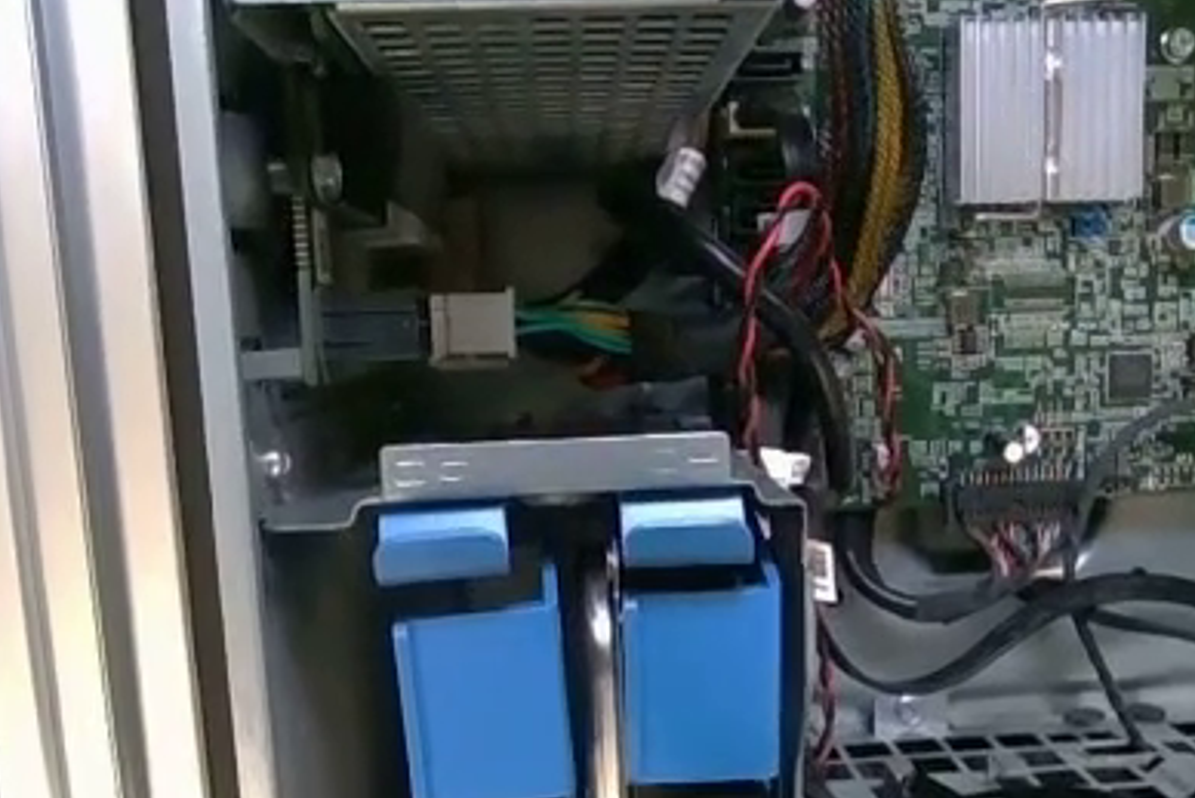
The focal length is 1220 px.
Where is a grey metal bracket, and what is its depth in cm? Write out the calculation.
Pixel: (562, 469)
Edges: (310, 492), (759, 469)
Apparent span = √((759 − 310)² + (492 − 469)²) = 450 px
True span ≈ 6.0 cm
Distance from the camera = focal length × true span / apparent span = 1220 × 6.0 / 450 = 16.3 cm
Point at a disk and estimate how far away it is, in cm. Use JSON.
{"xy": [706, 670], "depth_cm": 16.2}
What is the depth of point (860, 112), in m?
0.220
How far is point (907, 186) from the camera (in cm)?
22.8
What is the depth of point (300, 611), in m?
0.163
